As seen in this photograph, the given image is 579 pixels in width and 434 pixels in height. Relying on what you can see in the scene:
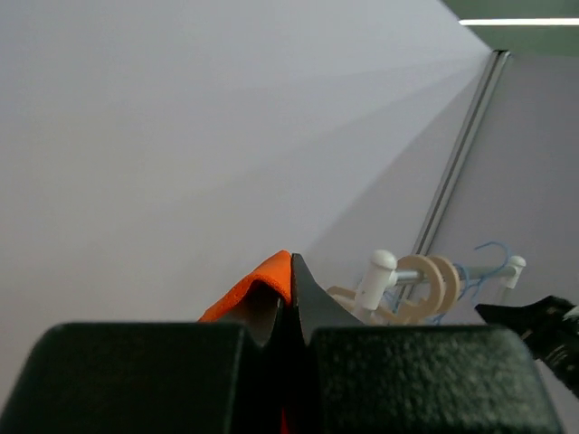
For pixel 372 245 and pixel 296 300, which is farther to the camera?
pixel 372 245

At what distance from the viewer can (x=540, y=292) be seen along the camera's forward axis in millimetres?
703

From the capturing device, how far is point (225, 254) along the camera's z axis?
0.504 meters

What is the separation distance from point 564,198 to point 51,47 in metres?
0.830

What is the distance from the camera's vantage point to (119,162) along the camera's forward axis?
366 mm

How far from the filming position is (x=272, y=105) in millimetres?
455

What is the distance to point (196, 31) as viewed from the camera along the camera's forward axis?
14.18 inches

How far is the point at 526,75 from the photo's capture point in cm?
72.1

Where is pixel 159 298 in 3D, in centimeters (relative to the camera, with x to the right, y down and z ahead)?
(-17.5, 10.4, 46.5)

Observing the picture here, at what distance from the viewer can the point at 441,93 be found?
26.83 inches

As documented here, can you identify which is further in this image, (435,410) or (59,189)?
(59,189)

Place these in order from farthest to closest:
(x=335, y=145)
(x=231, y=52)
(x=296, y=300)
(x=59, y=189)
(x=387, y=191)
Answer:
(x=387, y=191)
(x=335, y=145)
(x=231, y=52)
(x=59, y=189)
(x=296, y=300)

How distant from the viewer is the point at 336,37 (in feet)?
1.553

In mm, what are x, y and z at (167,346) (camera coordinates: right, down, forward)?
(-12, 12, 33)

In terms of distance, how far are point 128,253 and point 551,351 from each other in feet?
1.772

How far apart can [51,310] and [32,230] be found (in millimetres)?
100

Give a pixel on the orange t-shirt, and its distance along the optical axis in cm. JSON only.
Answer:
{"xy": [278, 269], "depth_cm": 12.2}

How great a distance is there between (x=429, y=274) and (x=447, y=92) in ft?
1.432
